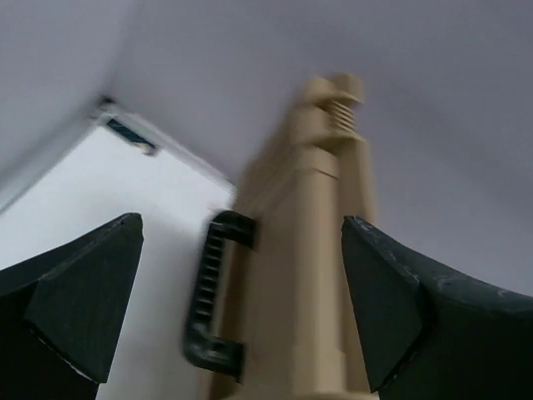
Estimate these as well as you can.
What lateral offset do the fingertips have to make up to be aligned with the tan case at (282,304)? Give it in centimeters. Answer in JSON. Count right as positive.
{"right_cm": 2.4}
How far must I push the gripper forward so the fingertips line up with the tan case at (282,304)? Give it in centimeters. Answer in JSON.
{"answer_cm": 1.7}
